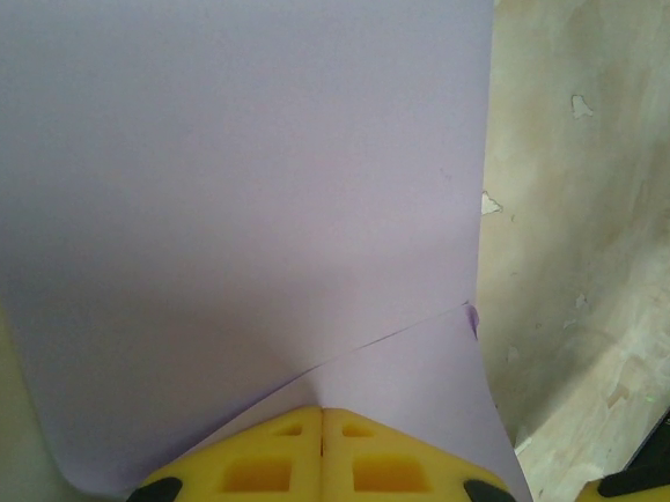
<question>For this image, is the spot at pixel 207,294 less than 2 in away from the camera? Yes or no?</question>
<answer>no</answer>
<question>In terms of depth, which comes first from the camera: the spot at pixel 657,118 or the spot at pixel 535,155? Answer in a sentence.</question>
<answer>Between the spot at pixel 657,118 and the spot at pixel 535,155, the one more in the foreground is the spot at pixel 535,155.</answer>
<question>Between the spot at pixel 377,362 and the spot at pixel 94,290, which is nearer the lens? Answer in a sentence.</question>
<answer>Of the spot at pixel 94,290 and the spot at pixel 377,362, the shallower in depth is the spot at pixel 94,290.</answer>
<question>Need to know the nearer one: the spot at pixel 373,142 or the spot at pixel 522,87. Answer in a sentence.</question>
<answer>Out of the spot at pixel 373,142 and the spot at pixel 522,87, closest to the camera is the spot at pixel 373,142.</answer>
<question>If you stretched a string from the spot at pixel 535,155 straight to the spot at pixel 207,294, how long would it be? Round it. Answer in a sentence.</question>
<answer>The spot at pixel 207,294 lies at a distance from the spot at pixel 535,155 of about 4 in.</answer>
